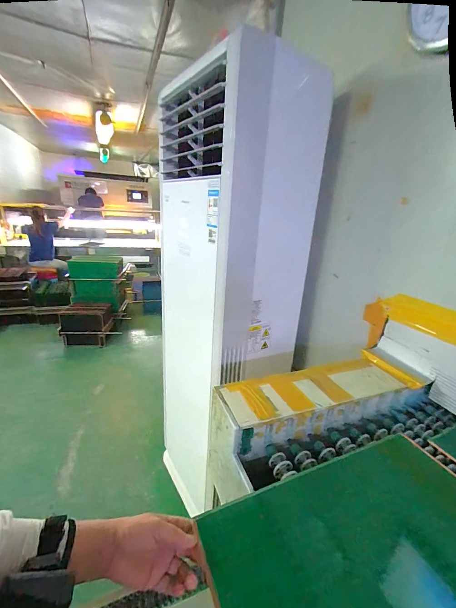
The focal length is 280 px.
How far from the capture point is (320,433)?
26.97 inches

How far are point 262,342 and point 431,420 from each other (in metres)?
0.531

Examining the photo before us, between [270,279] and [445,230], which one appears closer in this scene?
[445,230]

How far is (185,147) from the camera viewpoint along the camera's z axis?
0.982 m

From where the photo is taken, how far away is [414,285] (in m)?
0.881

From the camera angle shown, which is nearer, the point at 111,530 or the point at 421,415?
the point at 111,530

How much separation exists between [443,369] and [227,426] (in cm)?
60.1

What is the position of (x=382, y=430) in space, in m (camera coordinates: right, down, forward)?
(0.373, 0.305, 0.674)

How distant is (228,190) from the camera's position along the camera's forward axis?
0.849 metres

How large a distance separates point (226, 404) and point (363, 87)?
3.260 feet

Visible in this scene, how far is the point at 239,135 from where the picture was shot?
82.2 centimetres

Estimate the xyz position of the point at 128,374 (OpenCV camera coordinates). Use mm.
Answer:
(-916, 652, 2577)

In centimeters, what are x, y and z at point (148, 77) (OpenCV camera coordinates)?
(-60.1, -170.3, 210.4)

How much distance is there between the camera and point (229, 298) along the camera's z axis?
960 millimetres

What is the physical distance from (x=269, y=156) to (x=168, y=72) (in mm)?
1731

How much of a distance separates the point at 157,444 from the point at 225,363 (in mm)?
1154

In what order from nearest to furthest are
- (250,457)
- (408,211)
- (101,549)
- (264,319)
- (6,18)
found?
(101,549)
(250,457)
(408,211)
(264,319)
(6,18)

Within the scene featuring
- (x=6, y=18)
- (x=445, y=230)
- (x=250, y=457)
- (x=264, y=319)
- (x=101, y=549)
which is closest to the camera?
(x=101, y=549)

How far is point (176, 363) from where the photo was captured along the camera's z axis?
1.664 metres

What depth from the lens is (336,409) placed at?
675 mm

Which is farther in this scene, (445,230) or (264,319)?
(264,319)

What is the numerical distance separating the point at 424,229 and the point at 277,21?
1.468m

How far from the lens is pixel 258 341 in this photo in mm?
1027
